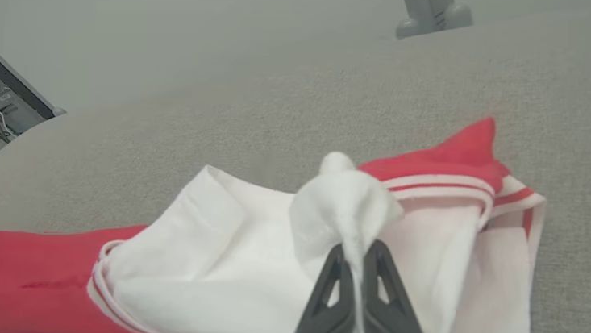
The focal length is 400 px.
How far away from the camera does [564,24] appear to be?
0.26 metres

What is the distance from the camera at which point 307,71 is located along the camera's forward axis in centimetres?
36.0

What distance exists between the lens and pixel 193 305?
0.434 ft

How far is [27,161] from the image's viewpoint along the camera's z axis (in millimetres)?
540

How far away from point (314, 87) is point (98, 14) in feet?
2.00

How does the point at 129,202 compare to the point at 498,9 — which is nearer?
the point at 129,202

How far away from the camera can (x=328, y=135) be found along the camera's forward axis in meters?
0.27

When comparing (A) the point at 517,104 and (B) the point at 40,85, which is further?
(B) the point at 40,85

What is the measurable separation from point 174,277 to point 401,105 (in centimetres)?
18.2

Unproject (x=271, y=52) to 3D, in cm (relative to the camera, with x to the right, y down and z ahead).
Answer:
(-4.1, -20.1, 72.1)

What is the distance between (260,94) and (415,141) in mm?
178

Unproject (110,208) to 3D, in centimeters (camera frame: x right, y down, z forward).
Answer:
(-14.9, 3.5, 34.3)

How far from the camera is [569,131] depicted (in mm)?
181

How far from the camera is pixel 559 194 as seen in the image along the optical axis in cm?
15.8

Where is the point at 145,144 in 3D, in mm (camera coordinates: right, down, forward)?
(-140, -20, 399)

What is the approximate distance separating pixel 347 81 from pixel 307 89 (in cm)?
3.5

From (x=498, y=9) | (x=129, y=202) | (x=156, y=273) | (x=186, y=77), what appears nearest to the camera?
(x=156, y=273)

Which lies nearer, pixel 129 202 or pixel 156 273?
pixel 156 273

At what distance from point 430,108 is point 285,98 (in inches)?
5.29

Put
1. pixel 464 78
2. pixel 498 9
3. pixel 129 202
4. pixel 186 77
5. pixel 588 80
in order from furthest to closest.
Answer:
pixel 186 77 > pixel 498 9 > pixel 129 202 > pixel 464 78 > pixel 588 80

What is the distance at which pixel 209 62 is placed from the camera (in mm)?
787

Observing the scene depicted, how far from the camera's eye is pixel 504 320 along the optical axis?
0.423ft

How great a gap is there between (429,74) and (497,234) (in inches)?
6.19
